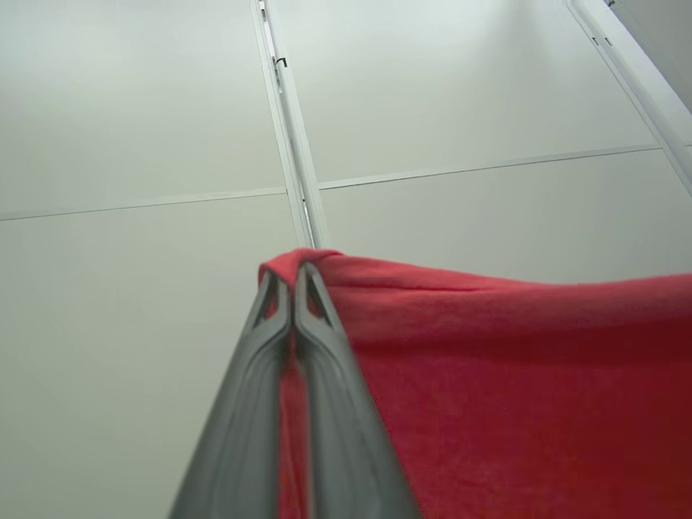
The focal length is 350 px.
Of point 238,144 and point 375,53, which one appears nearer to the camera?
point 238,144

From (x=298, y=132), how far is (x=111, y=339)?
0.62 metres

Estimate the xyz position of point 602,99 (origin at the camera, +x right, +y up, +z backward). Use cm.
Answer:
(70.4, 44.3, -103.2)

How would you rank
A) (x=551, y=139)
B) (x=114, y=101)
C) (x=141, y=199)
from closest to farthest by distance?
1. (x=141, y=199)
2. (x=114, y=101)
3. (x=551, y=139)

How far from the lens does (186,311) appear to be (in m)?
0.66

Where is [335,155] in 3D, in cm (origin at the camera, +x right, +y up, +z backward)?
(-2.6, 25.4, -86.0)

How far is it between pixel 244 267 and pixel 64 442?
1.426 feet

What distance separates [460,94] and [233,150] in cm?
63.2

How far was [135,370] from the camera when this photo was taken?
605mm

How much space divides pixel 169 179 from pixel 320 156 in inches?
14.03

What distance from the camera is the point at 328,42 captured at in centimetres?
97.5

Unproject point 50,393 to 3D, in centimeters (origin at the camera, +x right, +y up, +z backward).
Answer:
(-52.1, -24.1, -55.9)

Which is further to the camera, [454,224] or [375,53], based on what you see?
[375,53]

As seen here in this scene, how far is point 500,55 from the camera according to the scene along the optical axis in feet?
3.48

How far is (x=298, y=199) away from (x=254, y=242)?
0.14m

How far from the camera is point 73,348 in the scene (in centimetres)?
59.2

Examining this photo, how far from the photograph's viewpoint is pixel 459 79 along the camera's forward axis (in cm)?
100.6

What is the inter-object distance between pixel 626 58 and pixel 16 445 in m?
1.65

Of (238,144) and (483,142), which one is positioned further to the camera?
(483,142)

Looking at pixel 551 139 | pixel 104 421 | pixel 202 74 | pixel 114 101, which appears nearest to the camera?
pixel 104 421

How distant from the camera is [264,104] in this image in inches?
34.38

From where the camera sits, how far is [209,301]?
672 mm

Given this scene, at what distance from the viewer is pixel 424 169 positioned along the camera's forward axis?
885 mm
